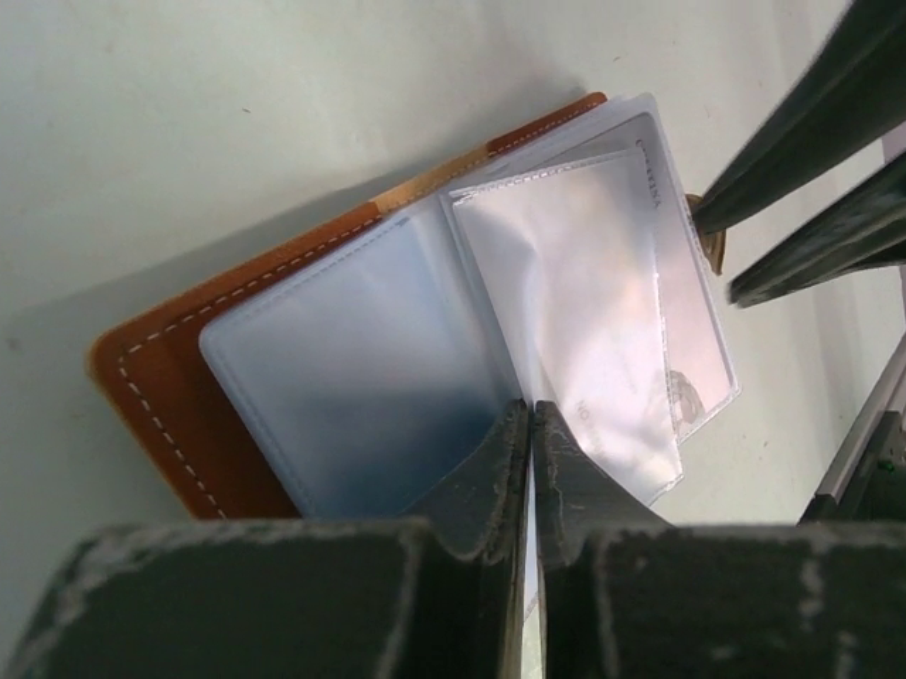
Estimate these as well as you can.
The leather cover @ (152, 375) sits on which side of the fingers, left or right? Format: JSON
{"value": "left"}
how far away is the leather cover @ (152, 375) from the camera in this shot
Use cm. Format: JSON
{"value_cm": 8.9}
